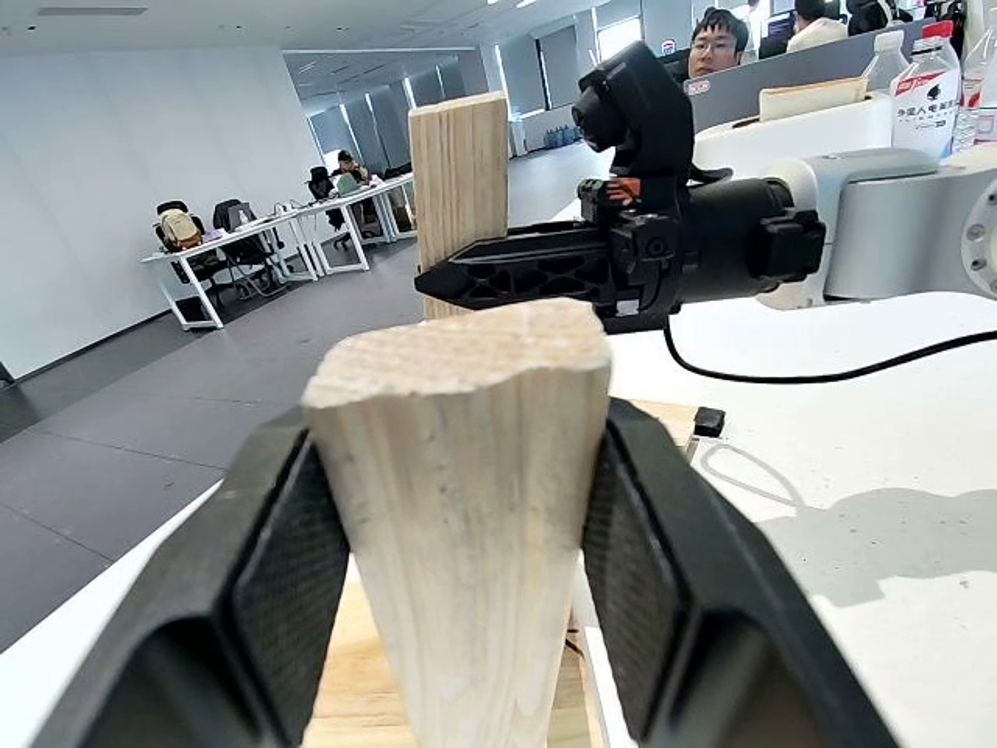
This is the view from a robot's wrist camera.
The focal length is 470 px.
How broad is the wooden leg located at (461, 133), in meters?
Approx. 0.035 m.

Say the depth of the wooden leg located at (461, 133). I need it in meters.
Approx. 0.173 m.

